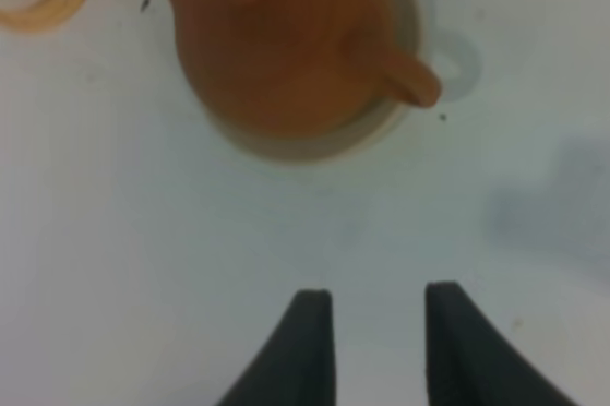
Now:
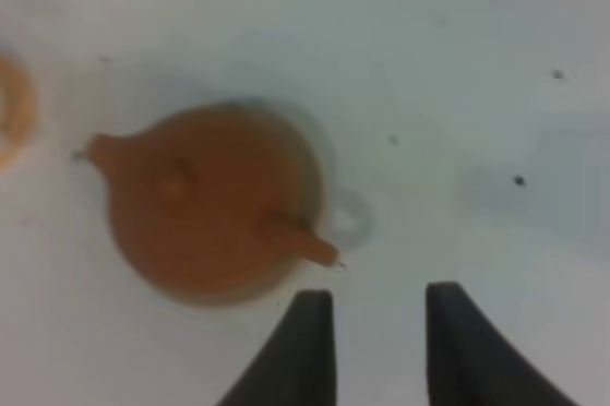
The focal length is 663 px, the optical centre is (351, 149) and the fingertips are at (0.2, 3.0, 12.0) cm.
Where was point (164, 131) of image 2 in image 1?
out of view
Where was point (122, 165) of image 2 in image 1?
out of view
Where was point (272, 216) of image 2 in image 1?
[360, 35]
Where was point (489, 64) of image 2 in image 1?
out of view
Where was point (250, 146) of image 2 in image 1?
out of view
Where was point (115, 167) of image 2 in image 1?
out of view
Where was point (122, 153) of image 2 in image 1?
out of view
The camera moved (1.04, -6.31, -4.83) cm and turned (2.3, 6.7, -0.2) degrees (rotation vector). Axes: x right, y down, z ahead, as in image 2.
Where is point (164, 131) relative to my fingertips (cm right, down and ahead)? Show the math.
In image 1: out of view, so can't triangulate
Estimated depth ≈ 30.7 cm
Right of the camera = (x - centre x) × depth / focal length = (164 - 351) × 30.7 / 663 = -8.7 cm
Down from the camera = (y - centre y) × depth / focal length = (131 - 149) × 30.7 / 663 = -0.8 cm
From the fingertips = (right, down, depth) - fingertips = (-8.7, -0.8, 30.7) - (0.2, 3.0, 12.0) = (-8.9, -3.8, 18.7) cm
Is that point where the fingertips would close? no
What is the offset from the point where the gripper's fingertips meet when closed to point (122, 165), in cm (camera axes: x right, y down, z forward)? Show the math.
In image 1: out of view, so can't triangulate
Estimated depth ≈ 30.2 cm
Right of the camera = (x - centre x) × depth / focal length = (122 - 351) × 30.2 / 663 = -10.4 cm
Down from the camera = (y - centre y) × depth / focal length = (165 - 149) × 30.2 / 663 = 0.7 cm
From the fingertips = (right, down, depth) - fingertips = (-10.4, 0.7, 30.2) - (0.2, 3.0, 12.0) = (-10.6, -2.3, 18.2) cm
Is that point where the fingertips would close? no
